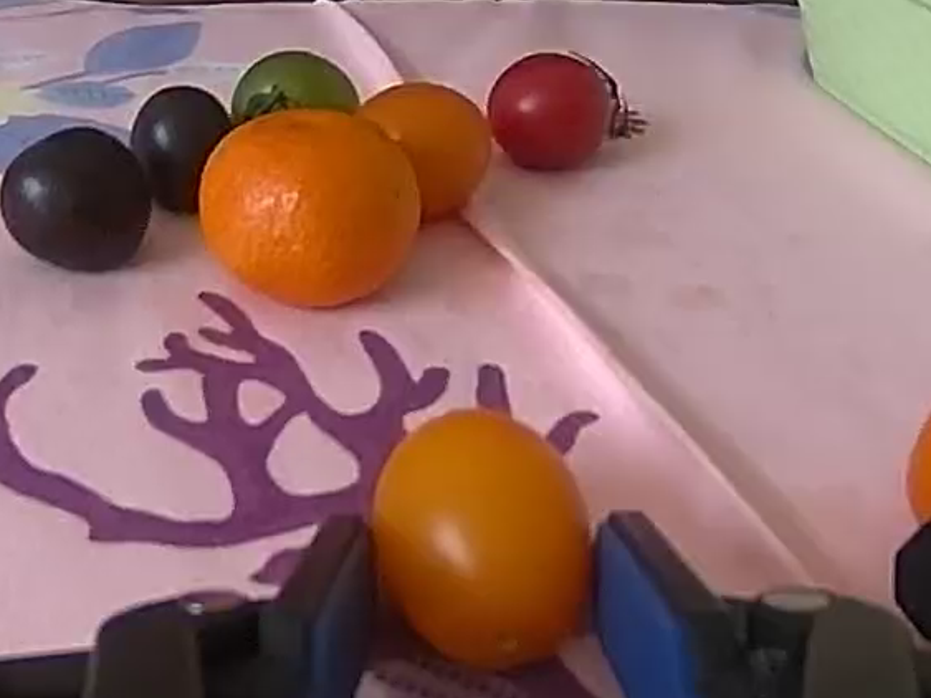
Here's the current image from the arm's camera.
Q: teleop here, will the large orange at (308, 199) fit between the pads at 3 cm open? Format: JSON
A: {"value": false}
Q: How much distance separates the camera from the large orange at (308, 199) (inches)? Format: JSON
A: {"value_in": 8.5}
